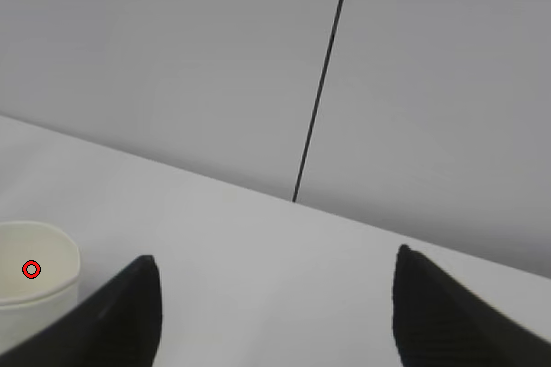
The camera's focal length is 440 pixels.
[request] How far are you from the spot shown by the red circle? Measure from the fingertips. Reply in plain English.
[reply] The gap between the jaw tips and the spot shown by the red circle is about 25.5cm.
